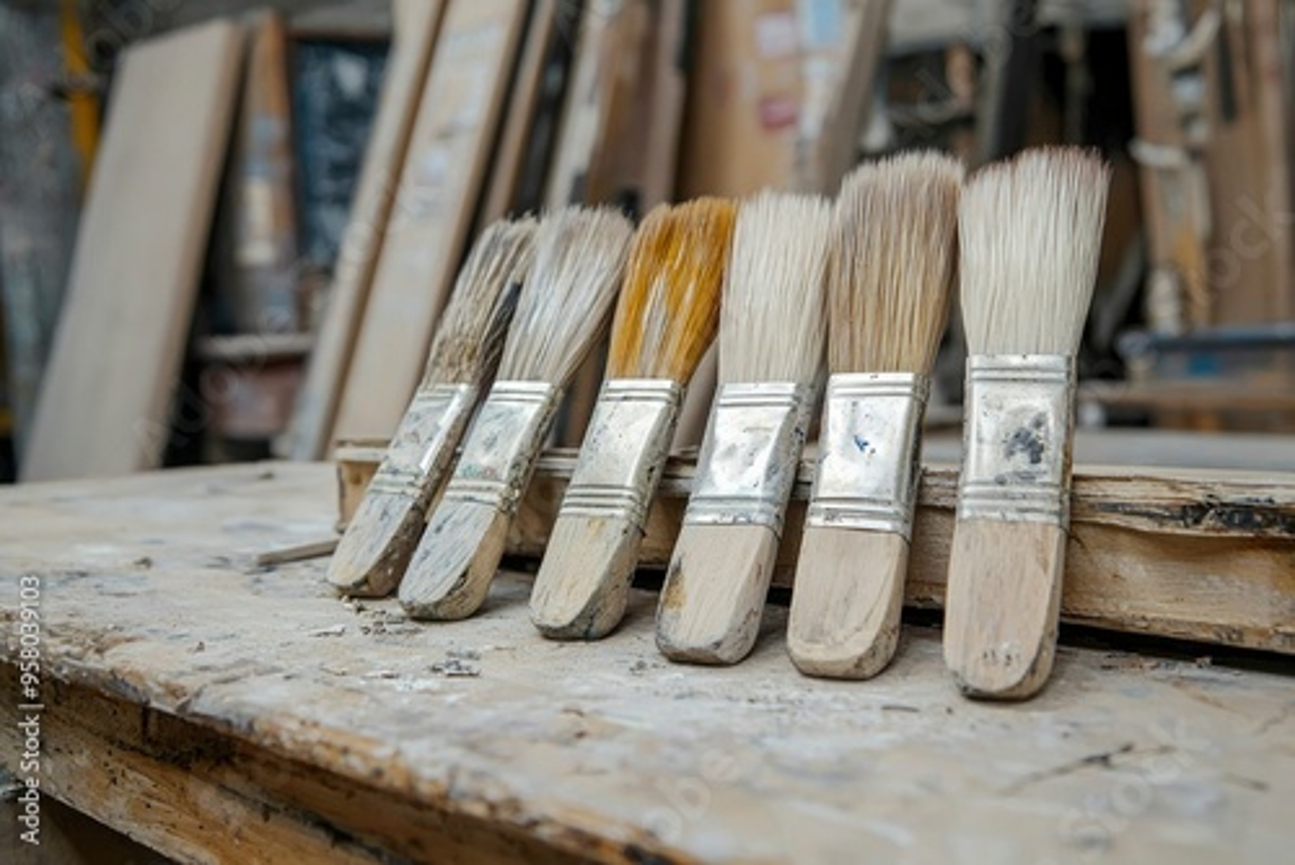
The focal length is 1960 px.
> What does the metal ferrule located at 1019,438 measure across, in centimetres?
3.8 cm
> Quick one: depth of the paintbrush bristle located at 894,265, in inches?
29.8 in
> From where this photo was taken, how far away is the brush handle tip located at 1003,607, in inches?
26.3 in
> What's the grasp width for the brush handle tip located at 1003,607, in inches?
1.5 in
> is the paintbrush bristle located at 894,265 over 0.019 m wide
yes
